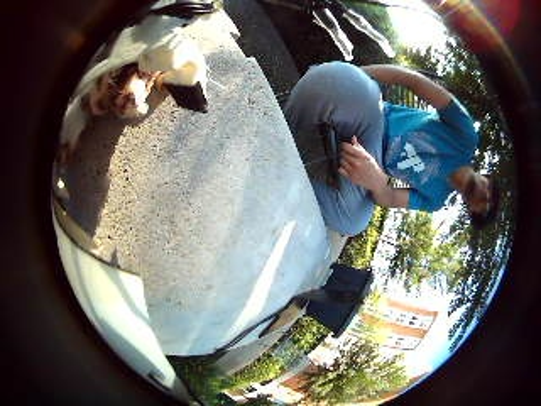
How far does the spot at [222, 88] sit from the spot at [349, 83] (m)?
0.252 metres
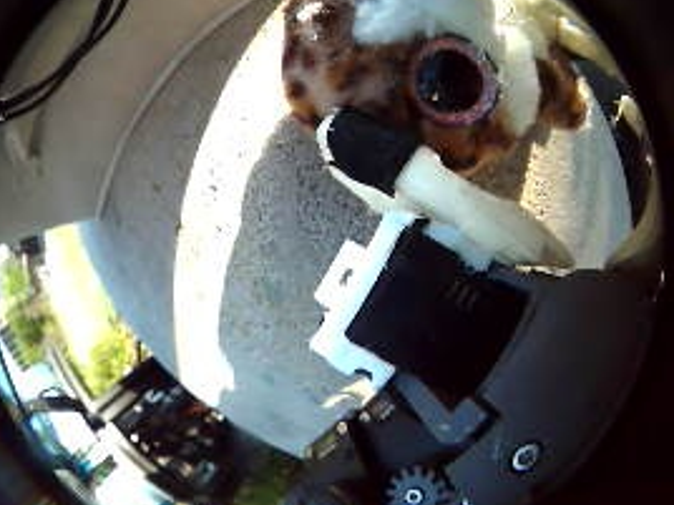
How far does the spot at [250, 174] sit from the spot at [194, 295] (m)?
0.097 metres
